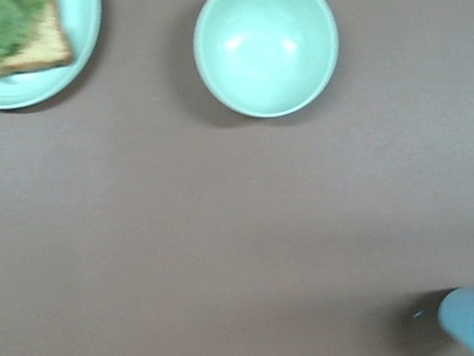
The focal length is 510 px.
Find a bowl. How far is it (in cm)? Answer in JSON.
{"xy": [266, 42], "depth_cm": 52.0}
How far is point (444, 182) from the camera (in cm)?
56.4
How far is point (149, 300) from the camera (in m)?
0.557
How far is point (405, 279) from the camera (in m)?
0.576
